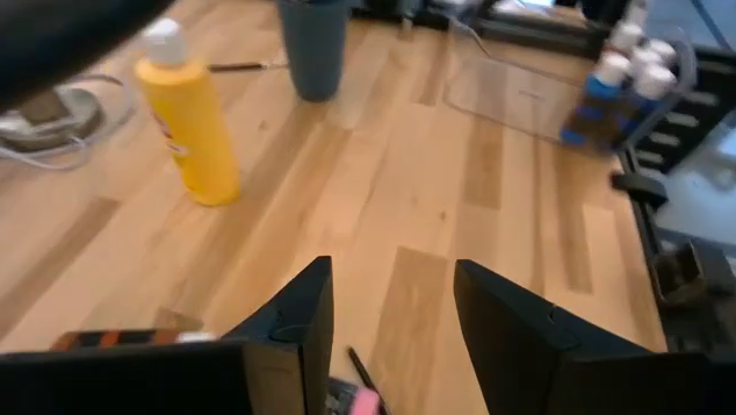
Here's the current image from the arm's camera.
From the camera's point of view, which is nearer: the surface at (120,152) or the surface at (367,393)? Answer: Of the surface at (120,152) and the surface at (367,393), the shallower in depth is the surface at (367,393).
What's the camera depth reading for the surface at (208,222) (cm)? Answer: The camera is separated from the surface at (208,222) by 35.2 cm.
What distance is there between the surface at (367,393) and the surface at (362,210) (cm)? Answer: The distance from the surface at (367,393) to the surface at (362,210) is 17.5 cm.
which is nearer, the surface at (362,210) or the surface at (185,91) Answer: The surface at (362,210) and the surface at (185,91) differ in depth, and the closer of them is the surface at (185,91).
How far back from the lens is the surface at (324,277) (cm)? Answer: In camera coordinates, the surface at (324,277) has a depth of 9.1 cm.
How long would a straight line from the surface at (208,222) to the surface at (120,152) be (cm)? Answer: Going straight from the surface at (208,222) to the surface at (120,152) covers 14.6 cm.
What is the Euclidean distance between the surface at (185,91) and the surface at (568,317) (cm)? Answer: The distance of the surface at (185,91) from the surface at (568,317) is about 28.2 cm.
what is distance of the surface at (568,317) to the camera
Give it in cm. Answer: The estimated depth of the surface at (568,317) from the camera is 6.9 cm.
